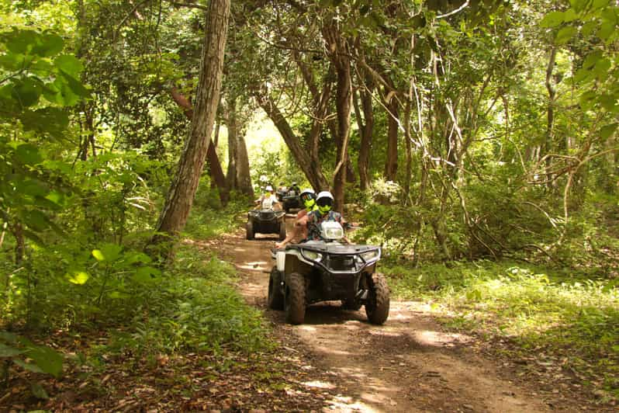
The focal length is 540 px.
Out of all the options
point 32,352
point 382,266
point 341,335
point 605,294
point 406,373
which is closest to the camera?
point 32,352

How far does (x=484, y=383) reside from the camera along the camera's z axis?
5.46 m

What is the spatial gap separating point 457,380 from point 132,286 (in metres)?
3.46

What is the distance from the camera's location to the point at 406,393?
504 cm

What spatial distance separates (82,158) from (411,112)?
7.85 meters

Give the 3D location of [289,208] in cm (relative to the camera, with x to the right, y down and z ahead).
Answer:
(-101, 10, 2778)

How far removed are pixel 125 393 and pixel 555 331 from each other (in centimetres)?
535

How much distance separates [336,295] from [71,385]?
3.89 m

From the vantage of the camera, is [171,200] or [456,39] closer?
[171,200]

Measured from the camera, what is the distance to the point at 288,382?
16.7 feet

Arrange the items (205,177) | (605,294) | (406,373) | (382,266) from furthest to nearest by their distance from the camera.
(205,177)
(382,266)
(605,294)
(406,373)

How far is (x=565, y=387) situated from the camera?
537 cm

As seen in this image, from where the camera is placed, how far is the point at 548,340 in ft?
21.9

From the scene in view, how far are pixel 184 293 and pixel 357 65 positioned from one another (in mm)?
10191

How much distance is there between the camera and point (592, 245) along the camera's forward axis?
37.6ft

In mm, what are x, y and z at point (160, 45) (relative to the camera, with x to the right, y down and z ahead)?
(-3941, -4271, 14391)

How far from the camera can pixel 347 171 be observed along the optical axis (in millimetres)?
26125

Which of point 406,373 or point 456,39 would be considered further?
point 456,39

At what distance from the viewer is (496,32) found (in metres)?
11.3

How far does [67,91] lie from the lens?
2.98m

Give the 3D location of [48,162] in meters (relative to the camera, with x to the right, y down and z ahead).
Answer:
(-2.44, -0.41, 5.08)

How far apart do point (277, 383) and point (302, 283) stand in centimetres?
244

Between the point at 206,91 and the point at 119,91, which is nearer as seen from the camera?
the point at 206,91
